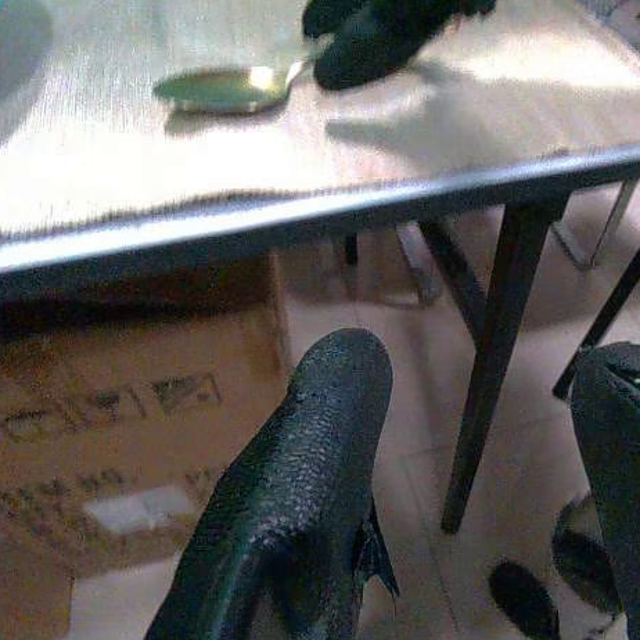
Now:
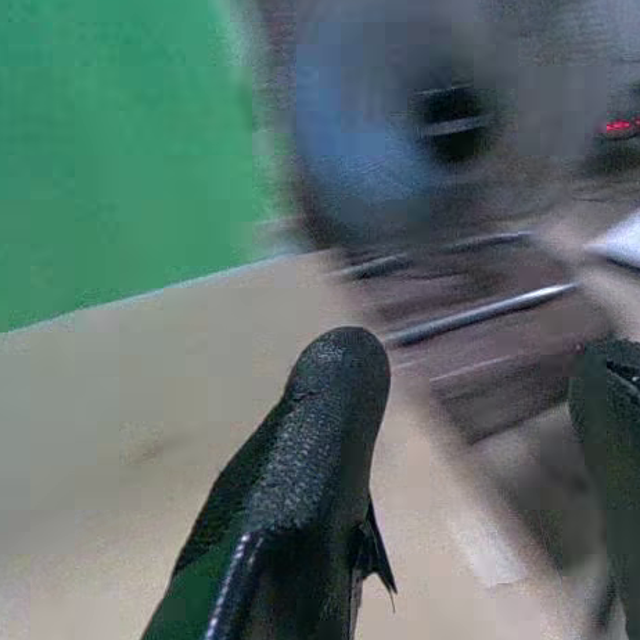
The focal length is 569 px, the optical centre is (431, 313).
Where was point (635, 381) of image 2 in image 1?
on the gripper
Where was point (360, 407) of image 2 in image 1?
on the gripper
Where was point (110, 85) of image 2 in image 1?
out of view
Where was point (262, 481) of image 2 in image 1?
on the gripper
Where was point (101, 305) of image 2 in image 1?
out of view
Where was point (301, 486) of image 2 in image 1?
on the gripper
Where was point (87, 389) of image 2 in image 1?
out of view
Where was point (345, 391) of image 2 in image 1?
on the gripper
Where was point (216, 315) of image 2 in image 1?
out of view
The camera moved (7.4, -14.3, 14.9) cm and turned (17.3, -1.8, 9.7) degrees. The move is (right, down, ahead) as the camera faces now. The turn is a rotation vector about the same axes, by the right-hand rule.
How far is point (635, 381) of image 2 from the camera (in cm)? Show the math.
Match in image 1: it moves with the camera, so can't triangulate
Depth by eye ≈ 7.8 cm
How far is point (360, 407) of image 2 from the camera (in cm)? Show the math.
Match in image 1: it moves with the camera, so can't triangulate
Depth by eye ≈ 7.8 cm
